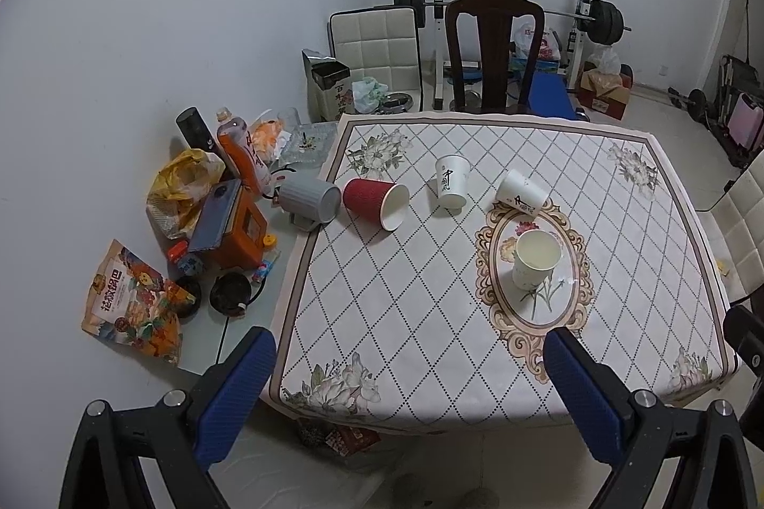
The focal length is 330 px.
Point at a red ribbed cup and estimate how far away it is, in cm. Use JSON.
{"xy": [375, 202], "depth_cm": 55.6}
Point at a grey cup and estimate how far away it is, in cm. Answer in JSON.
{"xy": [309, 198], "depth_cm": 57.8}
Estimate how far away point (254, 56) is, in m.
0.767
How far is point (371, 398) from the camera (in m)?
0.434
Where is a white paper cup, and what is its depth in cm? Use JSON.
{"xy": [536, 257], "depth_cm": 45.6}
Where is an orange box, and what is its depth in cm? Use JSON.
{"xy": [235, 234], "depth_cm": 50.1}
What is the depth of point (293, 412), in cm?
46.4
